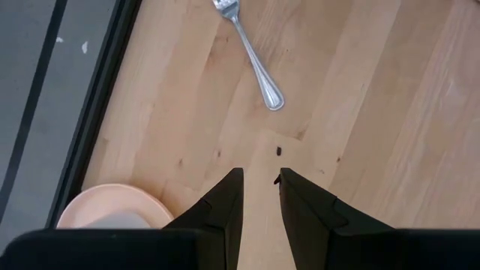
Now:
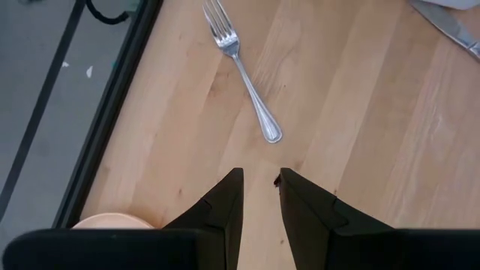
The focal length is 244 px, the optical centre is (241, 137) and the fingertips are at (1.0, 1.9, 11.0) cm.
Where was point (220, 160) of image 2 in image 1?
[221, 130]
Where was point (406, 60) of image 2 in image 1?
[419, 19]
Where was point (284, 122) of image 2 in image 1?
[286, 89]
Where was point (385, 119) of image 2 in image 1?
[393, 83]
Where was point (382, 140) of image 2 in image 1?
[390, 105]
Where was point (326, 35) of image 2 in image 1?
out of view
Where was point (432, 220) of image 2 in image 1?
[436, 187]
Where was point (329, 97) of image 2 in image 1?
[334, 62]
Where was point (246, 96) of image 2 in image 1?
[247, 62]
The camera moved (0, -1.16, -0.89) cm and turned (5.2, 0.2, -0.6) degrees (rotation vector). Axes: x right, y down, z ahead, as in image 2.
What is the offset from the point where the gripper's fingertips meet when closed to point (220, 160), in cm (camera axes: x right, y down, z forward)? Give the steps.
In image 1: (221, 130)
Lens distortion: small
With the camera's turn undone = (221, 130) rotated by (-5.2, -0.2, 0.6) degrees = (220, 152)
Disparity in y = 152 − 160 = -8 px, too small to triangulate
Estimated depth ≈ 30.5 cm
Right of the camera = (x − centre x) × depth ÷ focal length = (220 − 241) × 30.5 ÷ 244 = -2.6 cm
Down from the camera = (y − centre y) × depth ÷ focal length = (160 − 137) × 30.5 ÷ 244 = 2.9 cm
Offset = (right, down, depth) − fingertips = (-2.6, 2.9, 30.5) − (1.0, 1.9, 11.0) = (-3.6, 1.0, 19.5) cm
Is that point where the fingertips would close? no
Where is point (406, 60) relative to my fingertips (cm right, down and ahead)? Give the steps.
In image 1: (419, 19)
Lens distortion: small
With the camera's turn undone = (419, 19) rotated by (-5.2, -0.2, 0.6) degrees = (412, 47)
Disparity in y = 47 − 60 = -13 px
Pixels from centre = 47 − 137 = -90 px
Depth = (focal length × move down − pixels from centre × move ahead) ÷ disparity = (244 × (-1.16) − (-90) × (-0.89)) ÷ (-13) = (-283.04 − 80.1) ÷ (-13) = -363.14 ÷ (-13) = 27.9 cm
Right of the camera ≈ 19.1 cm
Down from the camera ≈ -8.9 cm
Offset = (right, down, depth) − fingertips = (19.1, -8.9, 27.9) − (1.0, 1.9, 11.0) = (18.1, -10.8, 16.9) cm
Is that point where the fingertips would close? no
